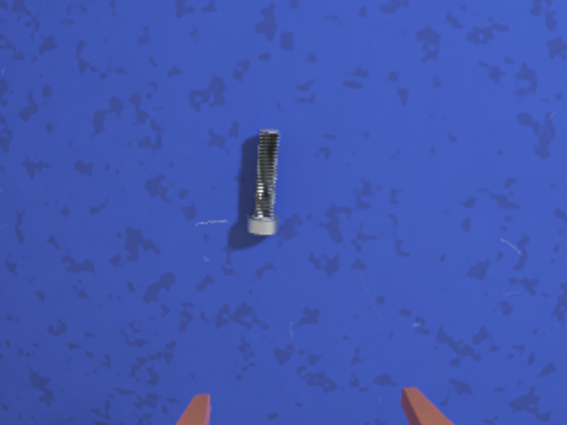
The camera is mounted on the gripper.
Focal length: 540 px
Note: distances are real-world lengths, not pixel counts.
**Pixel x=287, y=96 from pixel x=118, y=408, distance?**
166 millimeters

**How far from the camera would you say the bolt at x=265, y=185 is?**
193 millimeters

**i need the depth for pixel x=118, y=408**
241 millimeters

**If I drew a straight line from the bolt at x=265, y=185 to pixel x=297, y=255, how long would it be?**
32 millimeters

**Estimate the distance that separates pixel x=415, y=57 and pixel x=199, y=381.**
162 millimeters

